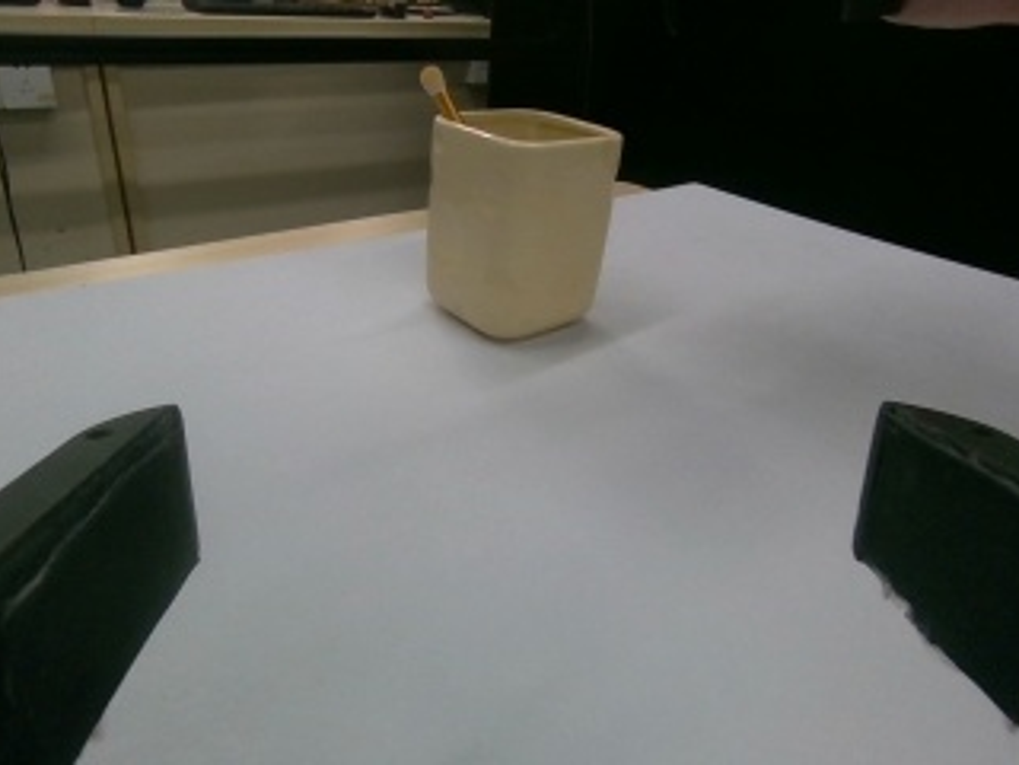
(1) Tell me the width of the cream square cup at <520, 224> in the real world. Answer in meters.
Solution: That'd be about 0.095 m.
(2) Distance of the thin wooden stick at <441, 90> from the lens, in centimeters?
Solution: 36.8 cm, roughly.
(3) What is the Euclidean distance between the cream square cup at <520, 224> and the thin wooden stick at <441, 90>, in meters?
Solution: About 0.088 m.
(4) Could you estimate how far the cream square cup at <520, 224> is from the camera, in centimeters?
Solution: I'd estimate 34.9 cm.
